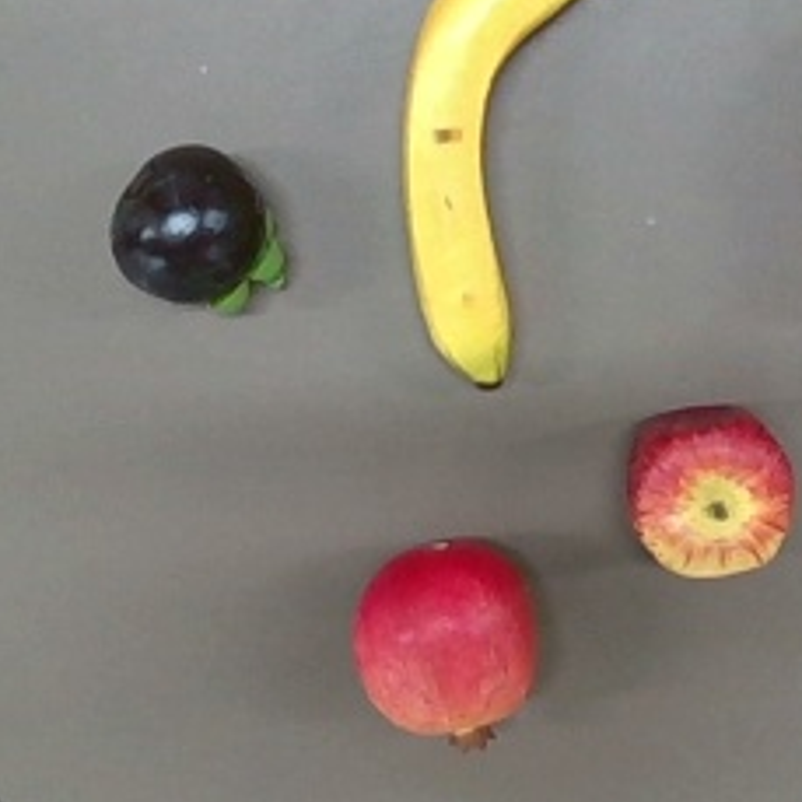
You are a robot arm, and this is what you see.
How broad is the apple at pixel (712, 474)?
a) 5.3 inches b) 2.5 inches c) 1.2 inches
-> b)
How broad is the round red pomegranate at pixel (446, 621)?
a) 2.9 inches b) 5.0 inches c) 8.6 inches
-> a)
camera to the apple at pixel (712, 474) distance pls
a) 70.5 inches b) 31.2 inches c) 46.9 inches d) 20.8 inches
-> d)
Depth reading at the round red pomegranate at pixel (446, 621)?
a) 60.0 inches b) 35.7 inches c) 21.3 inches d) 12.7 inches
-> c)
